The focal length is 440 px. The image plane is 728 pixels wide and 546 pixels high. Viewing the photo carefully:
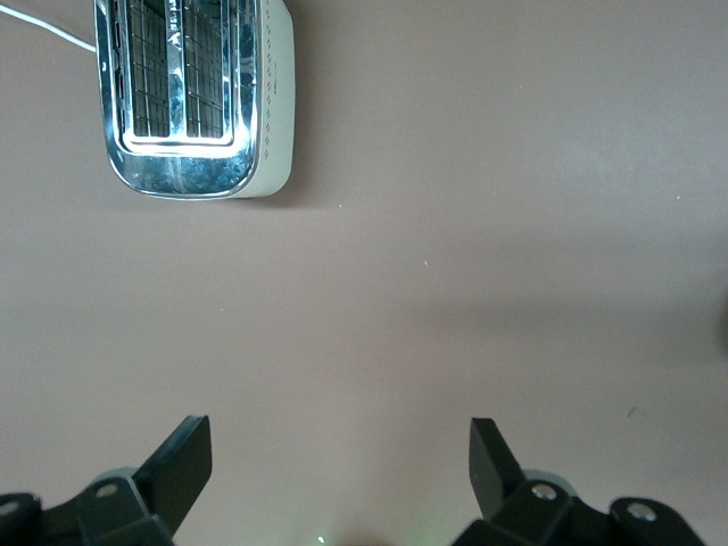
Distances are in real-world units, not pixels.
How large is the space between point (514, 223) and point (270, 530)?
609 mm

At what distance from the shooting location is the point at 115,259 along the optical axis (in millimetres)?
630

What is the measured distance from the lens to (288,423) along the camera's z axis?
668mm

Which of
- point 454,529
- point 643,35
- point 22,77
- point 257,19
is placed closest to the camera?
point 257,19

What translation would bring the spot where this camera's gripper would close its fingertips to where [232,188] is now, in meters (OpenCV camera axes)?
(-0.122, -0.150, 0.268)

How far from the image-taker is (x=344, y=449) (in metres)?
0.672

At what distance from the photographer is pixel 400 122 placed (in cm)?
57.5

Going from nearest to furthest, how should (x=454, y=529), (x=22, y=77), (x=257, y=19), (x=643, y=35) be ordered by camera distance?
(x=257, y=19), (x=643, y=35), (x=22, y=77), (x=454, y=529)

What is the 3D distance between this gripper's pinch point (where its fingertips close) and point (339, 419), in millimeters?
521

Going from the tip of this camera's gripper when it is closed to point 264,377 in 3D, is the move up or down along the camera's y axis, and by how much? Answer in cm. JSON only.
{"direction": "down", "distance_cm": 8.5}

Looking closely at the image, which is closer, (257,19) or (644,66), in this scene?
(257,19)

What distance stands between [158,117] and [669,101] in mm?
609

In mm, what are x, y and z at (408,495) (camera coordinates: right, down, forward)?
(64, 338, 682)

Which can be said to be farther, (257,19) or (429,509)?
(429,509)

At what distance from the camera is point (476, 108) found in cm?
56.7

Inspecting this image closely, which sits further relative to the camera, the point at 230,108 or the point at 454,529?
the point at 454,529

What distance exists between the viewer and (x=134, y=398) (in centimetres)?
67.2

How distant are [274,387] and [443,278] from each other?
29.6cm

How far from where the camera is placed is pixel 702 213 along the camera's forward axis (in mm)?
579

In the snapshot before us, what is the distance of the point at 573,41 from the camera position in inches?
21.52

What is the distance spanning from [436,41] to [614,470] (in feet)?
2.175

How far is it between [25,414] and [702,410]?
1023mm

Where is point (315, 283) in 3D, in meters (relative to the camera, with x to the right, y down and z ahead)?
(-0.073, 0.008, 0.623)

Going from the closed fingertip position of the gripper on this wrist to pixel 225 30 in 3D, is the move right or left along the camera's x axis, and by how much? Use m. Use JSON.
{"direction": "left", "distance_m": 0.120}

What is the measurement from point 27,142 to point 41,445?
1.523ft

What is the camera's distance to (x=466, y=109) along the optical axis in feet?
1.864

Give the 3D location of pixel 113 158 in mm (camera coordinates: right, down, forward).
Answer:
(-250, -117, 430)
